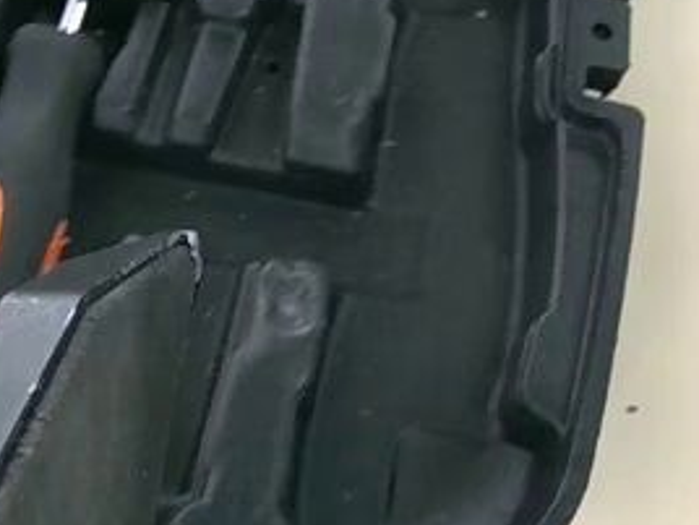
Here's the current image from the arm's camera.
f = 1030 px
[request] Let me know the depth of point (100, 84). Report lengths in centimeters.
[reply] The depth is 21.2cm.
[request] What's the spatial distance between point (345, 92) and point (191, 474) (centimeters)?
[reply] Around 8.0cm.
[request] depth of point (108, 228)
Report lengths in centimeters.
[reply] It's roughly 20.6cm from the lens.
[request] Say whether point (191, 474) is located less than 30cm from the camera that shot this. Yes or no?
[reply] Yes
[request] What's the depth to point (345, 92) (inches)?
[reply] 8.2in from the camera.
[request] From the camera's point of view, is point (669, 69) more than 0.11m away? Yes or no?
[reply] Yes
